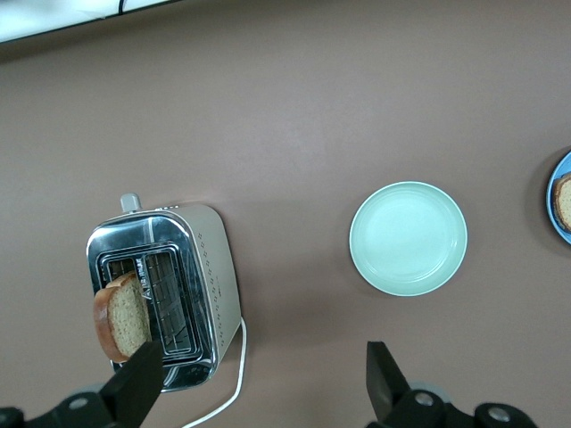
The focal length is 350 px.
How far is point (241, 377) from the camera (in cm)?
64.9
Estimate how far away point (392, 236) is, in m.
0.606
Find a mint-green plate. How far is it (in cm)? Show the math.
Location: (409, 232)
Edge pixels: (350, 238), (467, 238)
Span in pixels = 467 − 350 = 117 px
Physical span ≈ 19.9 cm
Depth = focal length × physical span / span in pixels = 350 × 19.9 / 117 = 59.5 cm
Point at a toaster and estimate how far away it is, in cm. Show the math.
Location: (175, 245)
Edge pixels: (148, 211), (186, 387)
Span in pixels = √((186 − 148)² + (387 − 211)²) = 180 px
Physical span ≈ 24.3 cm
Depth = focal length × physical span / span in pixels = 350 × 24.3 / 180 = 47.2 cm
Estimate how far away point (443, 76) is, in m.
0.579
